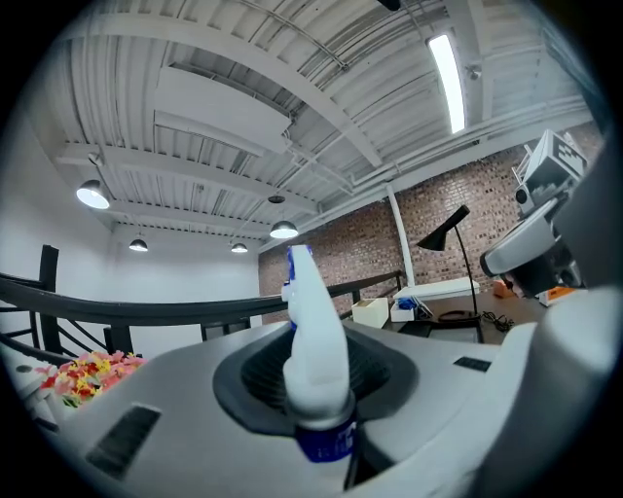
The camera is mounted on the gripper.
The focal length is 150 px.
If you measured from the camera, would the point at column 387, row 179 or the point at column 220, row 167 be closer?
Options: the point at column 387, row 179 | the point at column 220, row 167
the point at column 220, row 167
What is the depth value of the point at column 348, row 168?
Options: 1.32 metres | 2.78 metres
2.78 metres
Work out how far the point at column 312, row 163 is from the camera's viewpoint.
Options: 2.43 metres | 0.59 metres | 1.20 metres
2.43 metres
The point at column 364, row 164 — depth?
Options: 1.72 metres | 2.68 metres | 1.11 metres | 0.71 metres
2.68 metres
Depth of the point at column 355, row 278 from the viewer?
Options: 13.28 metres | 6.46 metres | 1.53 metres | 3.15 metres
3.15 metres
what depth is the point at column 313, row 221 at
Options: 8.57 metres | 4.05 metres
4.05 metres
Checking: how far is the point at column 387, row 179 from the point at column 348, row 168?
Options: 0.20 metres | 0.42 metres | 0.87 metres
0.87 metres
